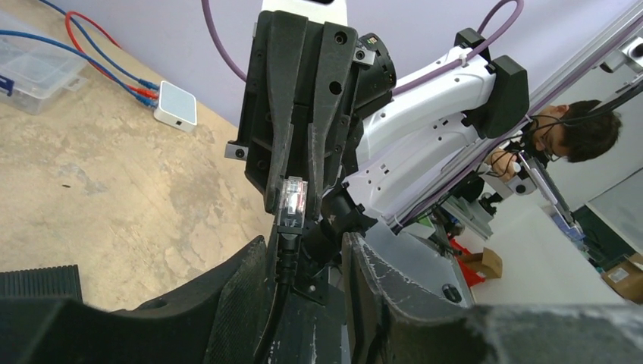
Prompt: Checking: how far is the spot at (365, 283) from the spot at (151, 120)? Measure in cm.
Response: 57.6 centimetres

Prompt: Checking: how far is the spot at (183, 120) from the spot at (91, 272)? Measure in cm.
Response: 32.6 centimetres

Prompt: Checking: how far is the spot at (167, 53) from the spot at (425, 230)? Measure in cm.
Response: 79.5 centimetres

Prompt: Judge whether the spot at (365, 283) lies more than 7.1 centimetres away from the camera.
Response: Yep

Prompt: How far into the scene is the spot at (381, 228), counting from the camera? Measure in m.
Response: 0.854 metres

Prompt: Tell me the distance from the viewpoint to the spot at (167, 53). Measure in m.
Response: 0.687 metres

